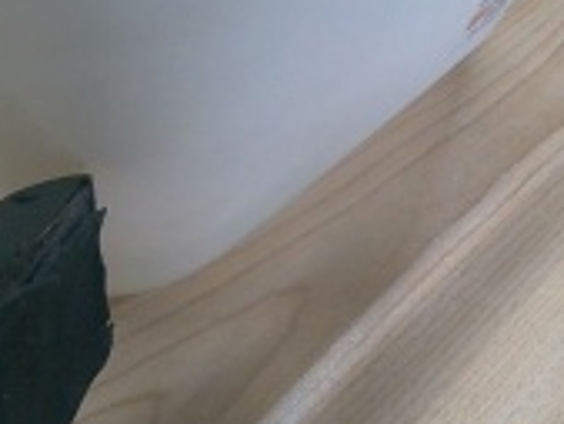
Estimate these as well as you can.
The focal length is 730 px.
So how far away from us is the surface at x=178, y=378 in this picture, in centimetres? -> 14.2 centimeters
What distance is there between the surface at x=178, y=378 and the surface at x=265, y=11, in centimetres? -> 7.7 centimeters
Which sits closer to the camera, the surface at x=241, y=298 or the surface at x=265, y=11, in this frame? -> the surface at x=265, y=11
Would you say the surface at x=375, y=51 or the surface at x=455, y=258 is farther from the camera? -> the surface at x=455, y=258
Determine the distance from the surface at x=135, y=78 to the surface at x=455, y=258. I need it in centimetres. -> 10.4 centimeters
